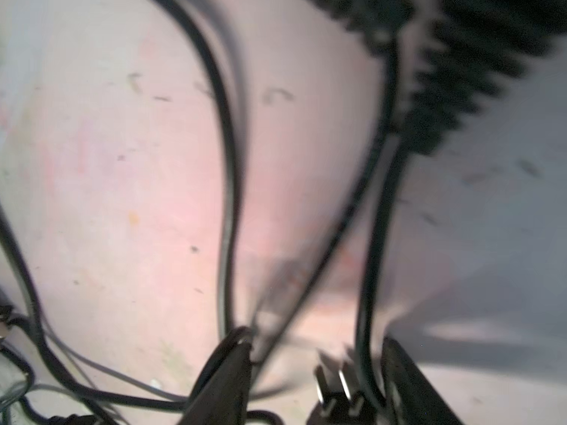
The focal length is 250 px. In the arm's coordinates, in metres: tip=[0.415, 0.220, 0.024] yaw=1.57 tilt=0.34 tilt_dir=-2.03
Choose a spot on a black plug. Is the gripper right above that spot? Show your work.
Black plug: at (338, 392)
Spot straight below the gripper: (315, 332)
Offset right in the picture ≈ 0.011 m
Offset up in the picture ≈ -0.026 m
Picture right, in the arm's axes = (cos(yaw), sin(yaw)) = (cos(1.57), sin(1.57)) = (0.001, 1.000)
Picture up, in the arm's axes = (-sin(yaw), cos(yaw)) = (-1.000, 0.001)
Move = offset right × picture right + offset up × picture up = 0.011 × (0.001, 1.000) + (-0.026) × (-1.000, 0.001) = (0.026, 0.011) m
Target = tip + move = (0.415, 0.220) + (0.026, 0.011) = (0.441, 0.231) m
Distance to move = √(0.026² + 0.011²) = 0.028 m
Lined up (within 0.02 m)? 0.028 ≥ 0.02, so no
